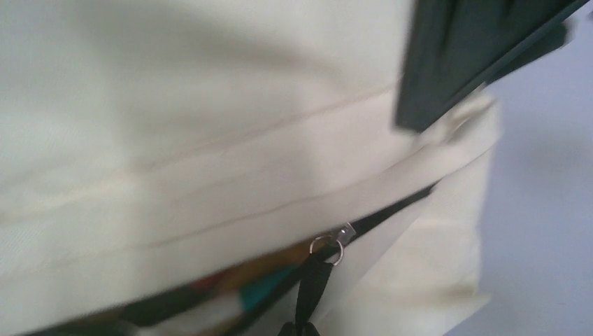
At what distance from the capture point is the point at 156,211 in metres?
0.127
